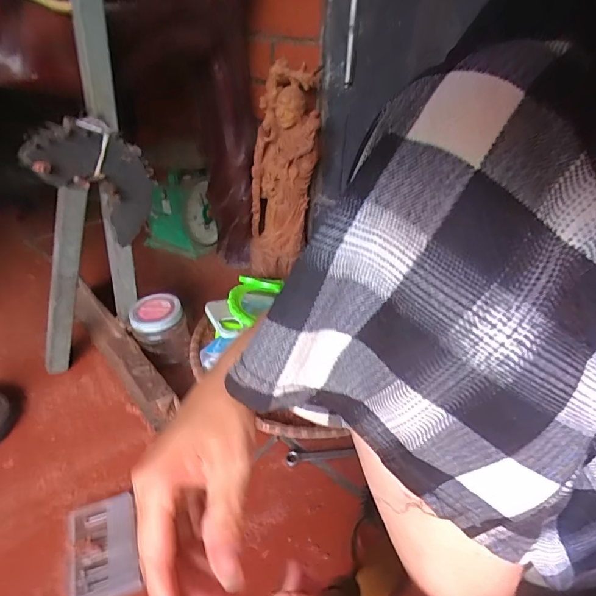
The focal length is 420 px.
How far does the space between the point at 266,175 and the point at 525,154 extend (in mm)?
586

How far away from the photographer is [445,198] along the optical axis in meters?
0.15

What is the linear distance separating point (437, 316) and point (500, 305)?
23 mm

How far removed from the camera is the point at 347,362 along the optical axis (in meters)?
0.20

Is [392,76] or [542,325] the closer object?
[542,325]

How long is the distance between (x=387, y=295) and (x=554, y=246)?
0.06 metres

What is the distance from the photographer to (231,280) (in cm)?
90.1

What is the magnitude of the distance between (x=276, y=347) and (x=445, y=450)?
97 millimetres

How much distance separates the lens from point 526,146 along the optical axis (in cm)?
14.9

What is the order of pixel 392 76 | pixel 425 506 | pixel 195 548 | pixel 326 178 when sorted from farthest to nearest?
pixel 326 178
pixel 392 76
pixel 195 548
pixel 425 506

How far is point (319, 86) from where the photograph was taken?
25.71 inches

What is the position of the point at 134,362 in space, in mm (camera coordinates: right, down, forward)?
(-213, 84, 551)

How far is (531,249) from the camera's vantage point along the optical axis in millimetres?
155

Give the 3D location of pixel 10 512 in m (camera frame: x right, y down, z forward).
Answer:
(-0.297, 0.221, 0.436)

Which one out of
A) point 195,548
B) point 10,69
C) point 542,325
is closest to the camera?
point 542,325

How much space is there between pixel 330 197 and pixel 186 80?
1.015ft

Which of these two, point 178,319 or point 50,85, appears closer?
point 50,85

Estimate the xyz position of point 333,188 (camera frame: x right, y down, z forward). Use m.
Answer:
(0.063, -0.198, 0.757)

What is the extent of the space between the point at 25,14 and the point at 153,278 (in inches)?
19.01

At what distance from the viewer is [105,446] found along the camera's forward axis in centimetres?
50.9

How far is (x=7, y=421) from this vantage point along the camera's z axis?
513 mm

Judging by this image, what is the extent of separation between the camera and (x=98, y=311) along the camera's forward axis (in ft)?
2.16

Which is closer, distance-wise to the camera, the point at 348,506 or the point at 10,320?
the point at 348,506
